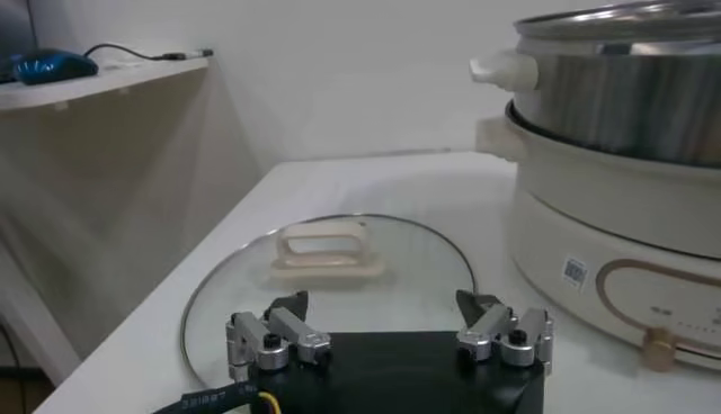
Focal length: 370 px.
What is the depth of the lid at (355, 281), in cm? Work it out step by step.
Real size: about 28.6 cm
Endpoints: (183, 322), (463, 256)
Size in the image = sqrt((463 - 183)^2 + (322 - 256)^2) = 288 px
Depth = focal length * real size / size in the image = 370 * 28.6 / 288 = 36.7 cm
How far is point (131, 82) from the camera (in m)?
0.492
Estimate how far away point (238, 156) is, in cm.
74.8
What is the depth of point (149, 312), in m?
0.374
